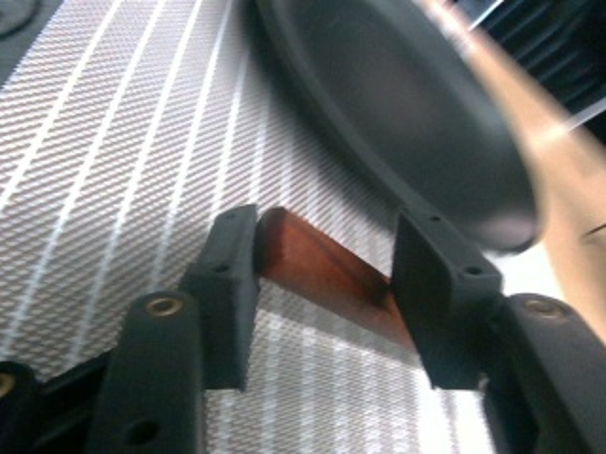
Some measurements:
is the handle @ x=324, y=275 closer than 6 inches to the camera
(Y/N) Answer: Y
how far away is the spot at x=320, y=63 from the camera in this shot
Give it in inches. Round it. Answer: 8
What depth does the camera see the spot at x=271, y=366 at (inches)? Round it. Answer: 5
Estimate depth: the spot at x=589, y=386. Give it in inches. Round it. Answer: 2
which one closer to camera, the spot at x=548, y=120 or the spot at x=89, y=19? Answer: spot at x=89, y=19
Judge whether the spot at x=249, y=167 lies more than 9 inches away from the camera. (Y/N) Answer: N
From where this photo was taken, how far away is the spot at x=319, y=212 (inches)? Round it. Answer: 6
